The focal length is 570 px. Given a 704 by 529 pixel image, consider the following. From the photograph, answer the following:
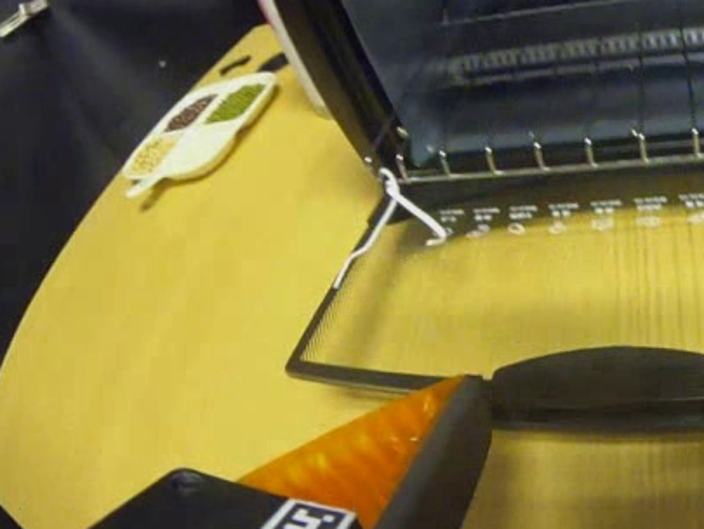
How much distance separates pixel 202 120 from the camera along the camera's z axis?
0.560 metres

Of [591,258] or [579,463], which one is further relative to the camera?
[591,258]

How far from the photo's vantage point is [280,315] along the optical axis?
1.100ft

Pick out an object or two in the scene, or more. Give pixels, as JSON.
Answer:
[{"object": "wire rack", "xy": [623, 117]}]

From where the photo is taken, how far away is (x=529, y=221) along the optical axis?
0.899ft

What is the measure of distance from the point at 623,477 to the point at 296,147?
35.7 cm

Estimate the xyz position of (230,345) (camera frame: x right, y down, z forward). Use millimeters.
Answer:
(-79, 57, 346)

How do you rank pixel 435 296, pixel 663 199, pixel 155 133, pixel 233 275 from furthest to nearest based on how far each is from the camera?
pixel 155 133, pixel 233 275, pixel 435 296, pixel 663 199

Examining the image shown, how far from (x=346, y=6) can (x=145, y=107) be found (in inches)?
32.97

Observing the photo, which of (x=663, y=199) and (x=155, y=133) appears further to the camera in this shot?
(x=155, y=133)

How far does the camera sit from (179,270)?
430mm

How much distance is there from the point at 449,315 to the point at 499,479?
0.303ft

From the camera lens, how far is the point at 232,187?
1.521 feet

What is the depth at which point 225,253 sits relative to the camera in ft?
1.338

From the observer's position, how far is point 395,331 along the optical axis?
0.918 ft

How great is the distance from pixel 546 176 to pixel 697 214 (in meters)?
0.076

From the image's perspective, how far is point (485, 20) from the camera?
0.334 meters

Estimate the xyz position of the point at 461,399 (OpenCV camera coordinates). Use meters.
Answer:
(0.026, 0.040, 0.145)
